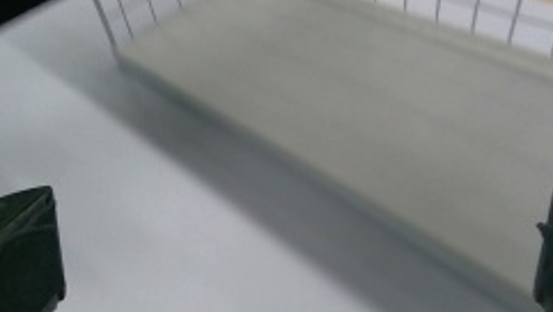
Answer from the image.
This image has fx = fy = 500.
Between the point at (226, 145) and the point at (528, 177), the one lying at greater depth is the point at (226, 145).
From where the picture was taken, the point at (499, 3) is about 368 millimetres away.
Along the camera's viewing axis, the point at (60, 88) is 371 millimetres out.
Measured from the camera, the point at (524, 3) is 368 millimetres away.
